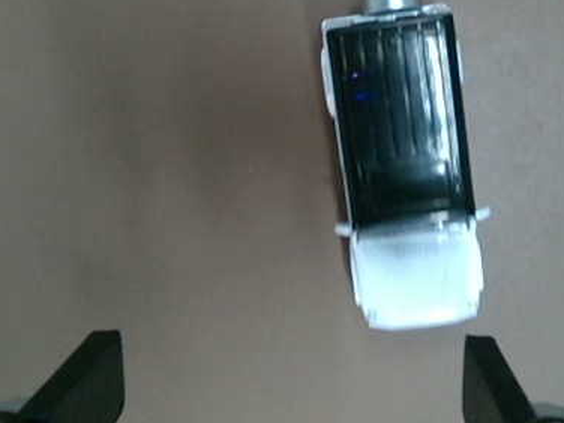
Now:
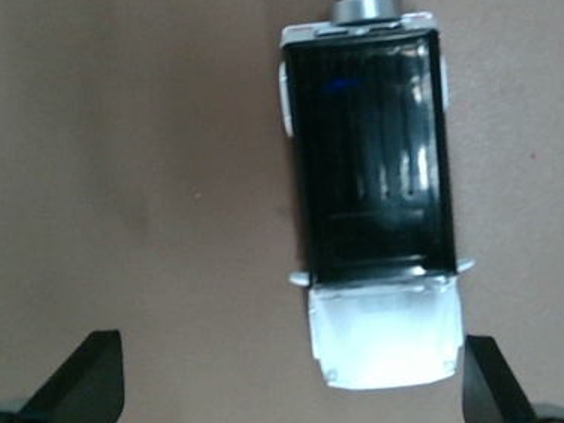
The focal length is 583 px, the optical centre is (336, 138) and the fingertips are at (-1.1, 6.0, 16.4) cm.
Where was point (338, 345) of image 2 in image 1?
[377, 286]
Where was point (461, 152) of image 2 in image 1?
[476, 124]
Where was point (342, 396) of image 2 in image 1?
[382, 337]
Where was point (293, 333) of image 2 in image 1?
[336, 286]
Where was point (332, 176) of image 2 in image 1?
[369, 138]
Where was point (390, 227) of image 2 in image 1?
[418, 178]
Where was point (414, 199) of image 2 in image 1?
[438, 154]
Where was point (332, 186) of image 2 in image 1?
[369, 147]
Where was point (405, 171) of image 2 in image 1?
[429, 131]
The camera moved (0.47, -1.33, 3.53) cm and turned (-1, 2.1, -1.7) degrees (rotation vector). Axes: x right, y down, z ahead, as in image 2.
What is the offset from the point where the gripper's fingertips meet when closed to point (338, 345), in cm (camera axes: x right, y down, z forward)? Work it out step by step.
Same point in image 1: (377, 286)
Lens distortion: small
Without the rotation = (377, 286) rotated by (1, -2.1, 1.7) degrees = (351, 276)
Disparity in y = 276 - 345 = -69 px
Pixels from centre = 276 - 138 = 138 px
Depth = (focal length * move down - pixels from centre * move ahead) / disparity = (583 * (-1.33) - 138 * 3.53) / (-69) = (-775.39 - 487.14) / (-69) = -1262.53 / (-69) = 18.3 cm
Right of the camera = (x - centre x) * depth / focal length = (338 - 336) * 18.3 / 583 = 0.1 cm
Down from the camera = (y - centre y) * depth / focal length = (345 - 138) * 18.3 / 583 = 6.5 cm
Offset = (right, down, depth) - fingertips = (0.1, 6.5, 18.3) - (-1.1, 6.0, 16.4) = (1.2, 0.5, 1.9) cm
Would closing now pinch that exact spot? no
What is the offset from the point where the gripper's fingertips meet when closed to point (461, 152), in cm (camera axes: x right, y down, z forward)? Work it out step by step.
Same point in image 1: (476, 124)
Lens distortion: small
Without the rotation = (476, 124) rotated by (1, -2.1, 1.7) degrees = (454, 118)
Disparity in y = 118 - 152 = -34 px
Pixels from centre = 118 - 138 = -20 px
Depth = (focal length * move down - pixels from centre * move ahead) / disparity = (583 * (-1.33) - (-20) * 3.53) / (-34) = (-775.39 - (-70.6)) / (-34) = -704.79 / (-34) = 20.7 cm
Right of the camera = (x - centre x) * depth / focal length = (461 - 336) * 20.7 / 583 = 4.4 cm
Down from the camera = (y - centre y) * depth / focal length = (152 - 138) * 20.7 / 583 = 0.5 cm
Offset = (right, down, depth) - fingertips = (4.4, 0.5, 20.7) - (-1.1, 6.0, 16.4) = (5.5, -5.5, 4.3) cm
Would closing now pinch that exact spot? no
